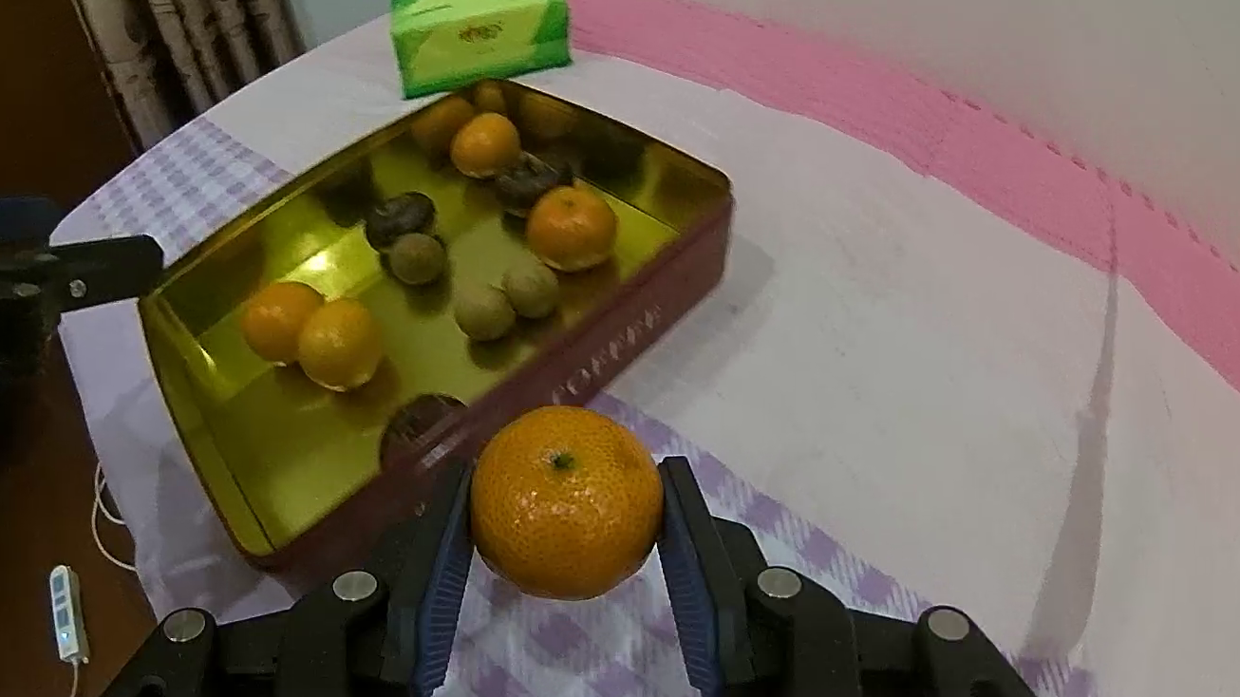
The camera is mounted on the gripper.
1. Tell me if the tangerine at [566, 516] is wider than 2 centimeters.
yep
2. How far away from the viewer does the tissue pack at [483, 46] sit? Round it.
40 centimeters
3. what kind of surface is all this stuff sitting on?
It's a table covered with a pale cloth that has purple checked areas and a pink band.
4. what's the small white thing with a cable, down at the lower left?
It looks like a white power strip with a cord coming out of it.
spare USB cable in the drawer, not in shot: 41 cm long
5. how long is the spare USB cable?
The spare USB cable is 41 cm long.
6. From the camera, how far is the tangerine at [566, 516]? Round it.
10 centimeters
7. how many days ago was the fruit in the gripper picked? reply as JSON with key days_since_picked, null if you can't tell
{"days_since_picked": null}
